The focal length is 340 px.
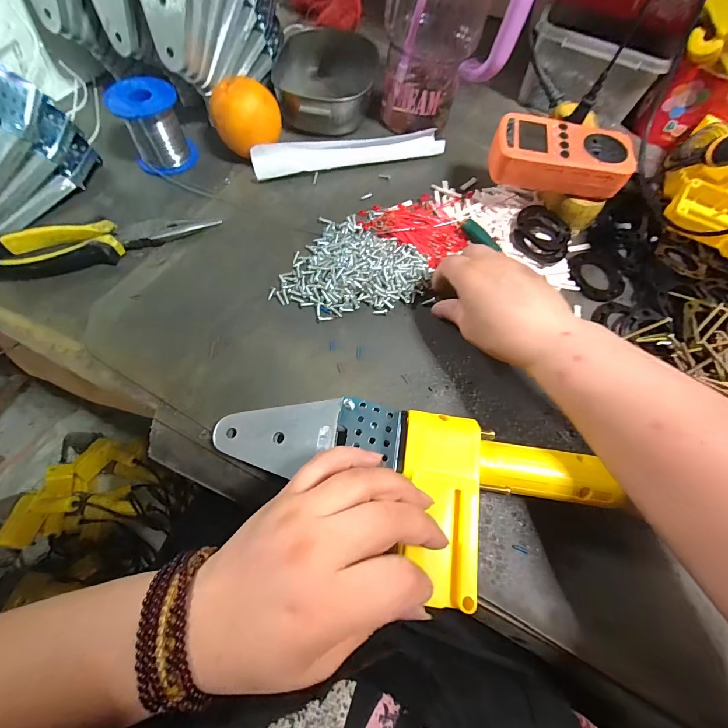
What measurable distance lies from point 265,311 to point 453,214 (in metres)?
0.23

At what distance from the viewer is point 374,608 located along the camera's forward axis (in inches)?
5.75

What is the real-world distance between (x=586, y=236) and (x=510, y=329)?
234 millimetres

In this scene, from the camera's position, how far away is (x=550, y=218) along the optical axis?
36.6 centimetres

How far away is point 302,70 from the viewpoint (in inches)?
18.51

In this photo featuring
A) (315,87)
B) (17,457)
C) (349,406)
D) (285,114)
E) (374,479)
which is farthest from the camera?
(17,457)

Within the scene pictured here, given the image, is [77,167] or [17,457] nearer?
[77,167]

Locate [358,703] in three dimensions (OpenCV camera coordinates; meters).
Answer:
(-0.003, 0.171, 0.172)

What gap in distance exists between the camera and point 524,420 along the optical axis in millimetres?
285

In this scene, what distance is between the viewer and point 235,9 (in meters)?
0.36

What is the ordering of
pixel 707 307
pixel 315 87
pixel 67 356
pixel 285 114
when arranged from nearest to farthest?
pixel 67 356 < pixel 707 307 < pixel 285 114 < pixel 315 87

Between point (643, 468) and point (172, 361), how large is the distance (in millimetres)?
330

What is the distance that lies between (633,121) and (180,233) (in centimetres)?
60.6

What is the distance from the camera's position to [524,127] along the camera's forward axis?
0.34 meters

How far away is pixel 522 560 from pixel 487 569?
2.7 cm

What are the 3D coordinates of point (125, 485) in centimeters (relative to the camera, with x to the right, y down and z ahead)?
(-65.2, 33.0, 93.4)

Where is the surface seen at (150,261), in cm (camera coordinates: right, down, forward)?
(-20.7, -10.0, 33.2)

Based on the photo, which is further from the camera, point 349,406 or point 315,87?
point 315,87

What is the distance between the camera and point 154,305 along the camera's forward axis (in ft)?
1.02

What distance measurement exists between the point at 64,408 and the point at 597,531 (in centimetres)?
129.9

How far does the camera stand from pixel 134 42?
1.177 feet

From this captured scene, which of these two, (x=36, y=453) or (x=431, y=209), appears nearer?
(x=431, y=209)

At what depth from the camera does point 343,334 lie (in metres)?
0.31
